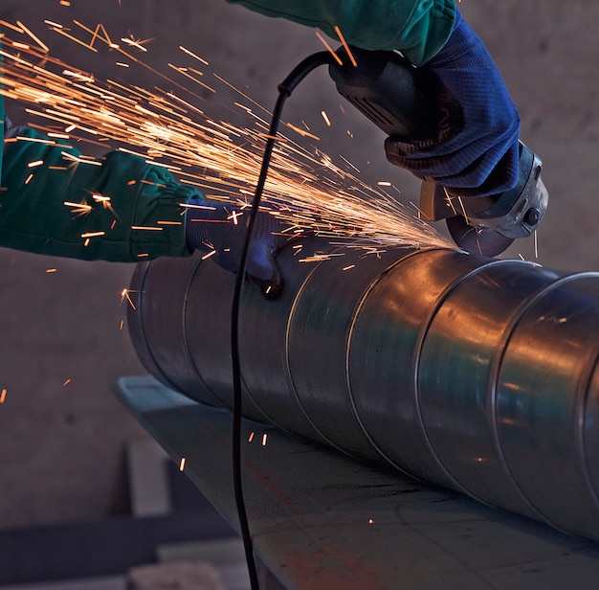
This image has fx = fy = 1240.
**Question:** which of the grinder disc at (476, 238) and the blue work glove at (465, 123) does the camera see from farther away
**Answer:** The farther one is the grinder disc.

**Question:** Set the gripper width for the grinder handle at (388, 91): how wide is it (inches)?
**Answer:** Approximately 2.6 inches.

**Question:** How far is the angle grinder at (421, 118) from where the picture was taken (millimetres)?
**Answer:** Estimated at 1212 millimetres.

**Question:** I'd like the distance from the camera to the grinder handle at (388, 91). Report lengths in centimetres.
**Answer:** That's 116.2 centimetres.

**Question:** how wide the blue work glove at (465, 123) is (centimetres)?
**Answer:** 12.7 centimetres or so.

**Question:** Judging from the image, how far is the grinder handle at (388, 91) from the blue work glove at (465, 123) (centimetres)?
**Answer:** Around 8.4 centimetres.

